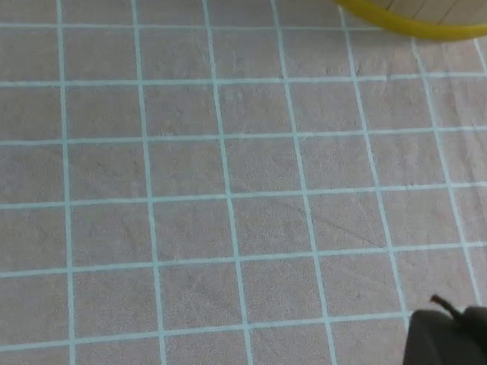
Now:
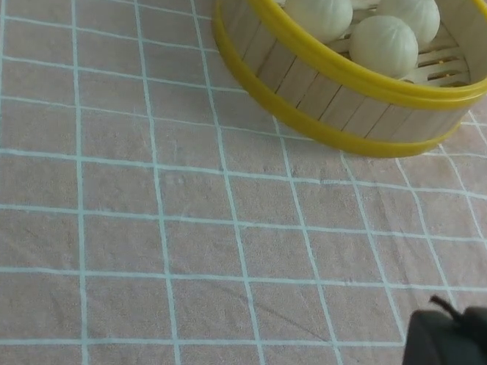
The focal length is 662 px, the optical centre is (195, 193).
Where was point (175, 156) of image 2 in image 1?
[235, 68]
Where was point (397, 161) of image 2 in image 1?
[476, 43]
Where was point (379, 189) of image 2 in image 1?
[451, 80]
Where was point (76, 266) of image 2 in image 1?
[143, 193]
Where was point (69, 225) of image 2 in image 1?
[135, 154]
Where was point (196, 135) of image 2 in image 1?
[256, 41]
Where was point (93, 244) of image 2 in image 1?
[158, 171]
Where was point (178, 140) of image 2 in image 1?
[238, 50]
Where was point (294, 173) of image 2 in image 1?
[359, 72]
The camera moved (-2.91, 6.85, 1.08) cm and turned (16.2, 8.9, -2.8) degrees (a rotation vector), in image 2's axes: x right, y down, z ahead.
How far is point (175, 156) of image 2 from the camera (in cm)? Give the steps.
In image 1: (235, 68)
Lens distortion: small
Corrected for the turn = (235, 68) rotated by (-16.2, -8.9, 2.8) degrees = (133, 257)
Shift in y = 257 - 156 = 101 px
Pixels from centre = 257 - 193 = 64 px
Depth = (focal length × move down - pixels from centre × move ahead) / shift = (662 × 6.85 - 64 × 1.08) / 101 = (4534.7 - 69.12) / 101 = 4465.58 / 101 = 44.2 cm
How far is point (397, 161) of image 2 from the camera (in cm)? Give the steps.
In image 1: (476, 43)
Lens distortion: small
Corrected for the turn = (476, 43) rotated by (-16.2, -8.9, 2.8) degrees = (359, 246)
Shift in y = 246 - 161 = 85 px
Pixels from centre = 246 - 193 = 53 px
Depth = (focal length × move down - pixels from centre × move ahead) / shift = (662 × 6.85 - 53 × 1.08) / 85 = (4534.7 - 57.24) / 85 = 4477.46 / 85 = 52.7 cm
